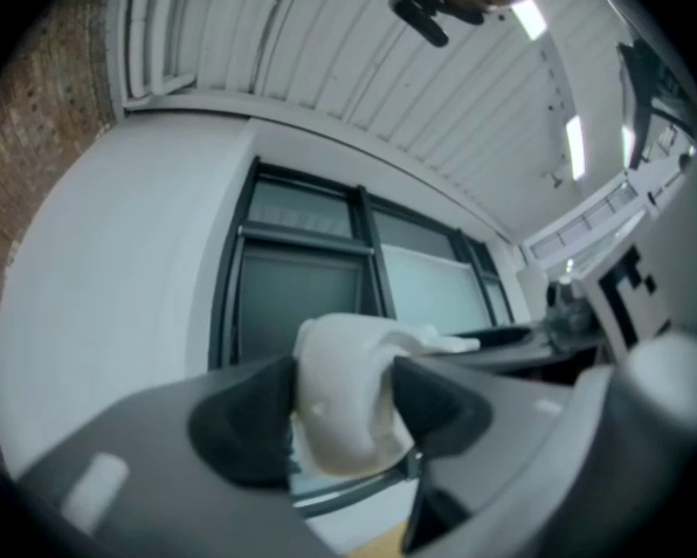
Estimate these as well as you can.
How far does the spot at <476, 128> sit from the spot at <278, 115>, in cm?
approx 184.1 cm
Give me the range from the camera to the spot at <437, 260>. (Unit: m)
The depth is 1.707 m.
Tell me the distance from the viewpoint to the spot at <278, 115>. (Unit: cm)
Its depth is about 88.7 cm.
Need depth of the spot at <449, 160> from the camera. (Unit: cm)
The spot at <449, 160> sits about 155.0 cm away.
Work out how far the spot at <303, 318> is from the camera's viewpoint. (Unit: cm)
The camera is 102.5 cm from the spot at <303, 318>.
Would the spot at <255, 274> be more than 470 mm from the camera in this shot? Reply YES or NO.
YES
